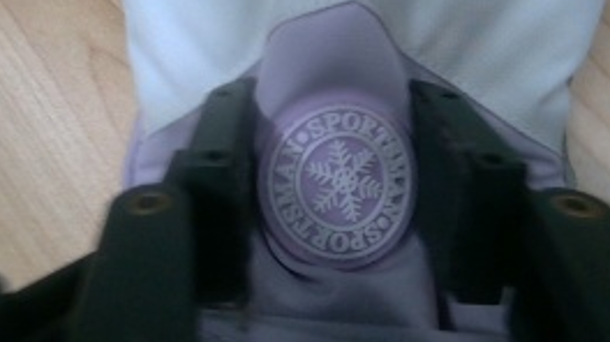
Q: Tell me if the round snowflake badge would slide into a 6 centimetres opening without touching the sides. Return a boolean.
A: true
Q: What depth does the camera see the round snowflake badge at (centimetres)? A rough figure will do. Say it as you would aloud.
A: nine centimetres
